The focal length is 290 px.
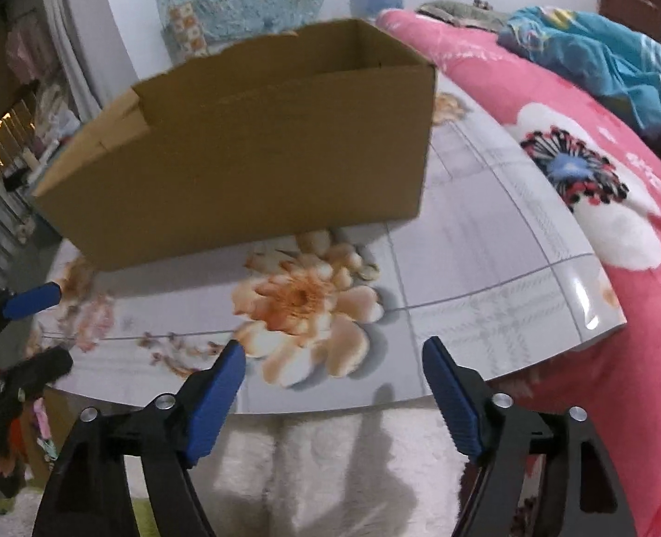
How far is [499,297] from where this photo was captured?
14.9 centimetres

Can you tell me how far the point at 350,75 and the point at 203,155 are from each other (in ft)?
0.282

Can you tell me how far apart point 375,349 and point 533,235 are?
0.132 m

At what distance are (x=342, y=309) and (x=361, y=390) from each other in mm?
50

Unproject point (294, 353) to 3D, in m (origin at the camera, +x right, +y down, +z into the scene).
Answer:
(-0.021, 0.049, 0.158)

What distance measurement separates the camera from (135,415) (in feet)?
0.203

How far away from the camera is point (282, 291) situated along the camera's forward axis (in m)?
0.182

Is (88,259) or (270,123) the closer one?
(270,123)

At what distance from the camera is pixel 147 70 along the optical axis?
48.60 inches

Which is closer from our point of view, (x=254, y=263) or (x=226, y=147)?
(x=226, y=147)

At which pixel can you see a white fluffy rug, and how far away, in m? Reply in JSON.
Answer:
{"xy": [327, 477], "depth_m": 0.121}

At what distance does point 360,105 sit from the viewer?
0.122 m

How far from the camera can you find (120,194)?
145mm

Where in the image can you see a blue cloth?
(605,59)

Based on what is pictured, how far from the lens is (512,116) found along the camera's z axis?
0.779 ft

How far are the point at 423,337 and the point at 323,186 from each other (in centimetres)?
10.6

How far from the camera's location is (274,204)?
0.177 metres

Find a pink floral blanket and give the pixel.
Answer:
(605, 226)

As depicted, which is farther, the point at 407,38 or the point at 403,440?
the point at 407,38

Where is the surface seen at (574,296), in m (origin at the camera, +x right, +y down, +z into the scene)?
(0.149, 0.017, 0.127)
